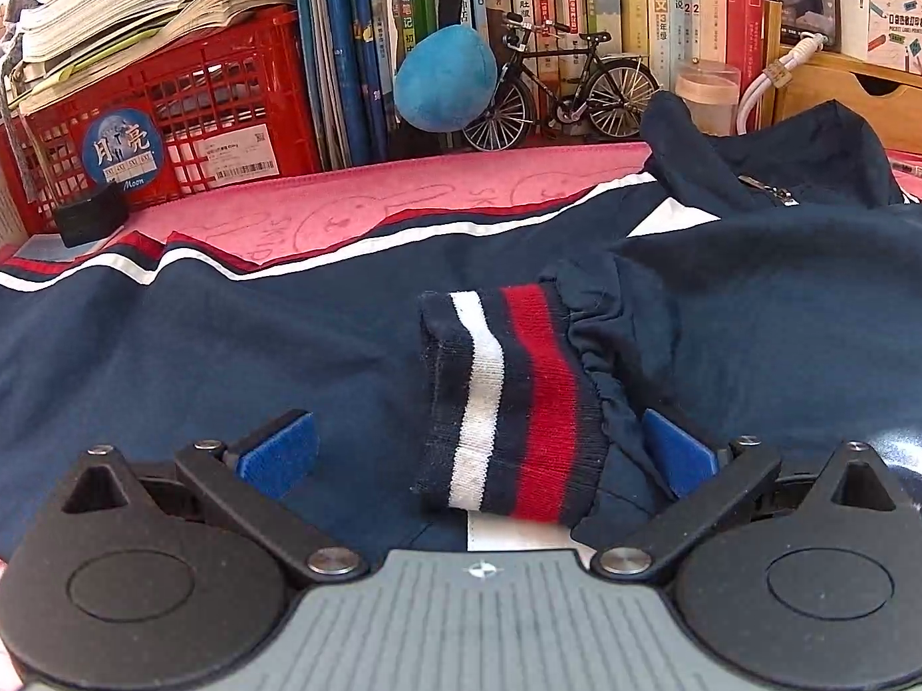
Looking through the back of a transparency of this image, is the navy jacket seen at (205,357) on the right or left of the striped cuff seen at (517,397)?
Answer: right
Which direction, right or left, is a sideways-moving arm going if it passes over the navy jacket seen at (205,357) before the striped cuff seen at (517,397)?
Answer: right
